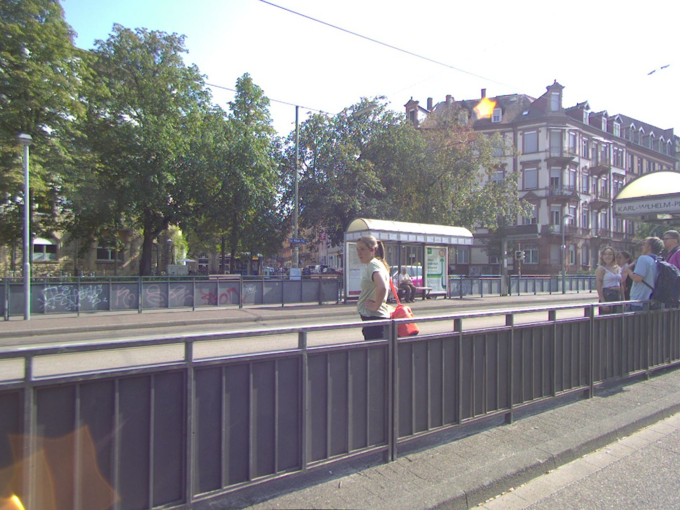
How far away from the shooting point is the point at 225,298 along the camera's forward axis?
12225 millimetres

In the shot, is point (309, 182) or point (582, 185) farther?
point (582, 185)

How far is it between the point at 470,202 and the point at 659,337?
26.9 meters

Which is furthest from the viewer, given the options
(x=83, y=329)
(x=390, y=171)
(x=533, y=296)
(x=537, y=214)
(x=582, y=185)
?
(x=582, y=185)

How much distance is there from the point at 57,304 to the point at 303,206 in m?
20.4

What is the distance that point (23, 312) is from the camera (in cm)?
922

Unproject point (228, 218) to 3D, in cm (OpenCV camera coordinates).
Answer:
(-682, -211, 2513)

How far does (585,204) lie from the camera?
1837 inches

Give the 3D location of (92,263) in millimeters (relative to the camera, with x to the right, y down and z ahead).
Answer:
(-21099, 667, 34394)

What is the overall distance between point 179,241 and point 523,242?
3556 cm

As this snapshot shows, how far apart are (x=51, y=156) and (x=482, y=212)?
24.6 m

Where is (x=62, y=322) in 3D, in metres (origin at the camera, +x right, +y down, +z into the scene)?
(-5.93, 1.39, 8.61)

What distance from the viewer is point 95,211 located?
828 inches

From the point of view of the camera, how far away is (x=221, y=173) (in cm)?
2000

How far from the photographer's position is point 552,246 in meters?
43.6

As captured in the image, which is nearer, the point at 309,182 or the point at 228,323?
the point at 228,323

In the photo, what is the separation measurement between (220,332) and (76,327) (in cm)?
294

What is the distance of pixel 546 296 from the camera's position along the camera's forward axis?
19178 mm

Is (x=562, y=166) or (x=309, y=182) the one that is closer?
(x=309, y=182)

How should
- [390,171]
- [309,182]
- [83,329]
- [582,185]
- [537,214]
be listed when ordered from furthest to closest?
[582,185]
[537,214]
[390,171]
[309,182]
[83,329]

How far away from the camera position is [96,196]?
20.5 metres

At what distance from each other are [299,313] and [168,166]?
44.3ft

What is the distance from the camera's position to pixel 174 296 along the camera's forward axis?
11406mm
